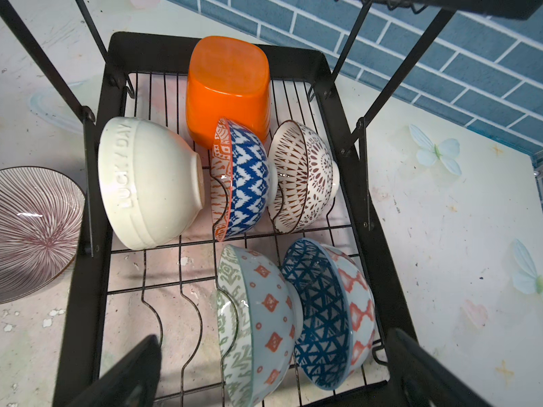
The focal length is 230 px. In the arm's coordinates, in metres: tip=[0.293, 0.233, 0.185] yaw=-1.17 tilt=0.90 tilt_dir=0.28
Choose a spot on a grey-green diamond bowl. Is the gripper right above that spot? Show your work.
Grey-green diamond bowl: at (257, 324)
Where the gripper would land: (256, 337)
Offset right in the picture ≈ 0.001 m
Offset up in the picture ≈ 0.007 m
Picture right, in the arm's axes = (cos(yaw), sin(yaw)) = (cos(-1.17), sin(-1.17)) = (0.390, -0.921)
Picture up, in the arm's axes = (-sin(yaw), cos(yaw)) = (0.921, 0.390)
Move = offset right × picture right + offset up × picture up = 0.001 × (0.390, -0.921) + 0.007 × (0.921, 0.390) = (0.007, 0.002) m
New position = tip + move = (0.293, 0.233) + (0.007, 0.002) = (0.300, 0.235) m
Length of the move = √(0.007² + 0.002²) = 0.007 m
Lined up (within 0.02 m)? 0.007 < 0.02, so yes
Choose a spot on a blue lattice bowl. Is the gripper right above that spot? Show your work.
Blue lattice bowl: at (327, 313)
Where the gripper would land: (256, 337)
Offset right in the picture ≈ 0.086 m
Offset up in the picture ≈ 0.016 m
Picture right, in the arm's axes = (cos(yaw), sin(yaw)) = (cos(-1.17), sin(-1.17)) = (0.390, -0.921)
Picture up, in the arm's axes = (-sin(yaw), cos(yaw)) = (0.921, 0.390)
Move = offset right × picture right + offset up × picture up = 0.086 × (0.390, -0.921) + 0.016 × (0.921, 0.390) = (0.048, -0.073) m
New position = tip + move = (0.293, 0.233) + (0.048, -0.073) = (0.341, 0.160) m
Length of the move = √(0.048² + (-0.073)²) = 0.087 m
Lined up (within 0.02 m)? 0.087 ≥ 0.02, so no
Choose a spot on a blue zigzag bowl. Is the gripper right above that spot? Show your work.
Blue zigzag bowl: at (246, 179)
Where the gripper would land: (256, 337)
Offset right in the picture ≈ -0.009 m
Offset up in the picture ≈ 0.109 m
Picture right, in the arm's axes = (cos(yaw), sin(yaw)) = (cos(-1.17), sin(-1.17)) = (0.390, -0.921)
Picture up, in the arm's axes = (-sin(yaw), cos(yaw)) = (0.921, 0.390)
Move = offset right × picture right + offset up × picture up = -0.009 × (0.390, -0.921) + 0.109 × (0.921, 0.390) = (0.097, 0.051) m
New position = tip + move = (0.293, 0.233) + (0.097, 0.051) = (0.390, 0.284) m
Length of the move = √(0.097² + 0.051²) = 0.110 m
Lined up (within 0.02 m)? 0.110 ≥ 0.02, so no
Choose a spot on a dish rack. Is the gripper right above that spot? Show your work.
Dish rack: at (86, 317)
Where the gripper would land: (256, 337)
Offset right in the picture ≈ -0.133 m
Offset up in the picture ≈ 0.013 m
Picture right, in the arm's axes = (cos(yaw), sin(yaw)) = (cos(-1.17), sin(-1.17)) = (0.390, -0.921)
Picture up, in the arm's axes = (-sin(yaw), cos(yaw)) = (0.921, 0.390)
Move = offset right × picture right + offset up × picture up = -0.133 × (0.390, -0.921) + 0.013 × (0.921, 0.390) = (-0.040, 0.128) m
New position = tip + move = (0.293, 0.233) + (-0.040, 0.128) = (0.253, 0.361) m
Length of the move = √((-0.040)² + 0.128²) = 0.134 m
Lined up (within 0.02 m)? 0.134 ≥ 0.02, so no
